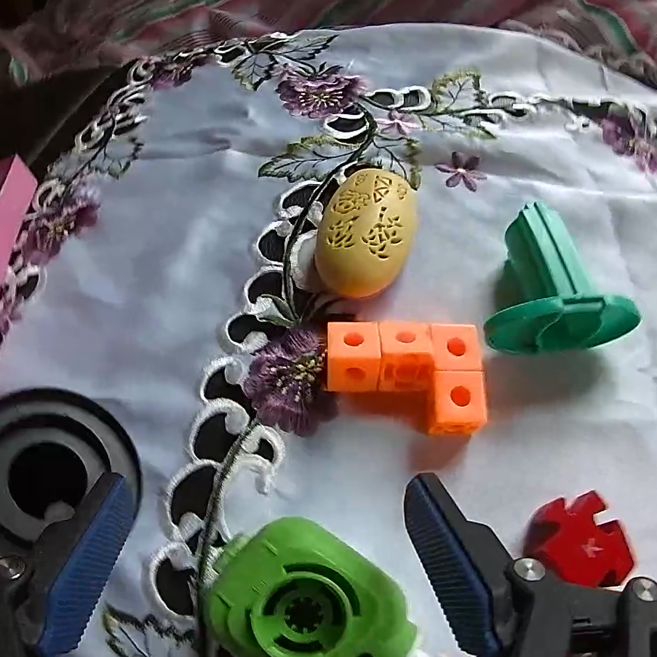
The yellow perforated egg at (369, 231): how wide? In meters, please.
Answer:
0.043 meters or so.
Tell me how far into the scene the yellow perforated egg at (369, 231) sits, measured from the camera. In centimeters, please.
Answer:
Roughly 18.5 centimeters from the viewpoint.
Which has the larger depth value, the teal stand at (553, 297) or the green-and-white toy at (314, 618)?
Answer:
That would be the teal stand.
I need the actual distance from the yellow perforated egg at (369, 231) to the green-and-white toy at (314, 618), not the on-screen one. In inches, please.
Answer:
About 6.0 inches, straight-line.
